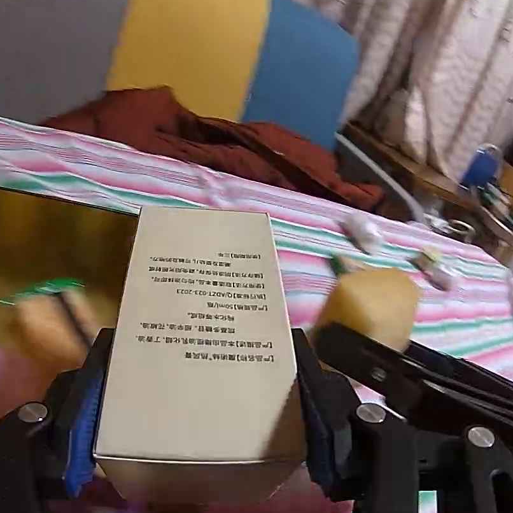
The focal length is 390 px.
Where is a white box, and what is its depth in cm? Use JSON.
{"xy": [200, 421], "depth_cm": 8.4}
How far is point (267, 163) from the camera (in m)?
0.714
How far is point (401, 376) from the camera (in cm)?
13.8
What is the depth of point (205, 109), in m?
1.045
